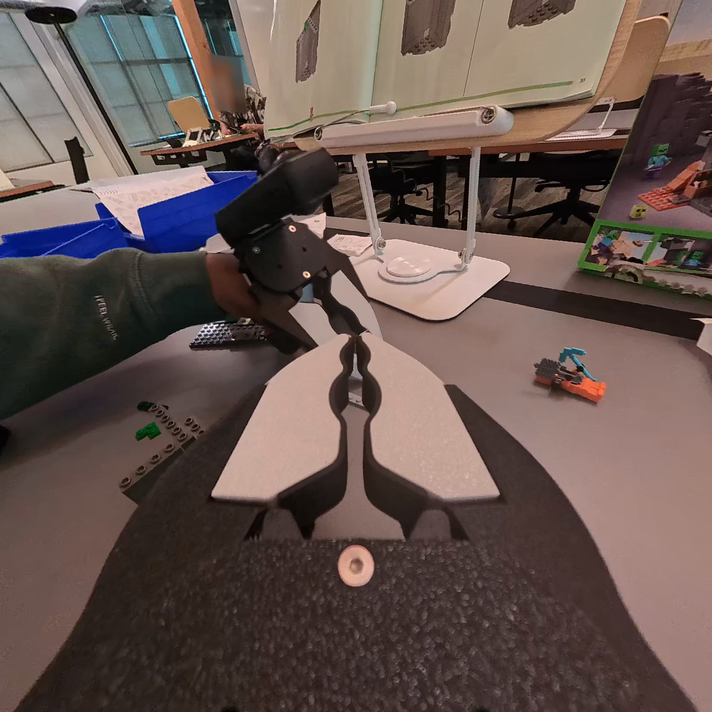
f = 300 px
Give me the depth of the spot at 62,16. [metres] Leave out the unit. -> 2.860
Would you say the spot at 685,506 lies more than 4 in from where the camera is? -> Yes.
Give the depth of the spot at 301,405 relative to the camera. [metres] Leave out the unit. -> 0.088
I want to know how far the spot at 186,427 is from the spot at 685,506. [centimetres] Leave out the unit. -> 29.0
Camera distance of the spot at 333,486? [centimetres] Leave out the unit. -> 7.1
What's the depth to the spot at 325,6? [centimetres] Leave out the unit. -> 30.4
